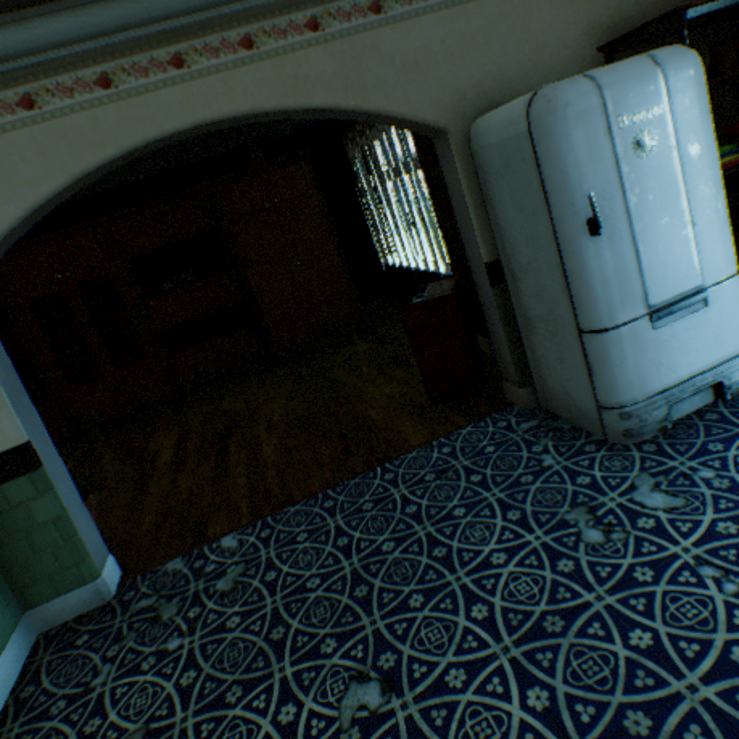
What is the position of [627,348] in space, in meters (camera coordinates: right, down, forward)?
(1.43, -0.13, 2.88)

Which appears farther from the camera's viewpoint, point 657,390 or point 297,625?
point 657,390

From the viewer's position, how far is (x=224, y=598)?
3.01 m

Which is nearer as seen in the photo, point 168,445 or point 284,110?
point 284,110

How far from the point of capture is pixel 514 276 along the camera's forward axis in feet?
11.0

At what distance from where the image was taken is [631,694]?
73.4 inches

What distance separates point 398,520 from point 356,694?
1033mm

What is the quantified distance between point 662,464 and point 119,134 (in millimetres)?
3436

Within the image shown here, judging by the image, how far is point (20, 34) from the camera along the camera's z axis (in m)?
2.41

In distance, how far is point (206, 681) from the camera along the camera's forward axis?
2.52 metres

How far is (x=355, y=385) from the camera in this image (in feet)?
17.8

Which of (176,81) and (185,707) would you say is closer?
(185,707)

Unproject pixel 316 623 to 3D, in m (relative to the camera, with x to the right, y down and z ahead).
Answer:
(-0.26, 1.20, 2.62)

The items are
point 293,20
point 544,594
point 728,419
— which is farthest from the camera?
point 728,419

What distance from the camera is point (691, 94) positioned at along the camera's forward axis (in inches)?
102

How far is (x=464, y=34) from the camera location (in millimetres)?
3035

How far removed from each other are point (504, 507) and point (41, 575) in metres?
2.75

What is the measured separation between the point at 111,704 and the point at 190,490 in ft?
6.35

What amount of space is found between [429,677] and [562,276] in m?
2.04

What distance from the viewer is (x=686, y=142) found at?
266 cm

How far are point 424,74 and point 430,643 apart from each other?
307 cm

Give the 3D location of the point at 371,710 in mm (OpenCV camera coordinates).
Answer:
(4, 1283, 2124)

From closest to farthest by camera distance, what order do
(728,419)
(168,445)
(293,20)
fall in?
(293,20), (728,419), (168,445)
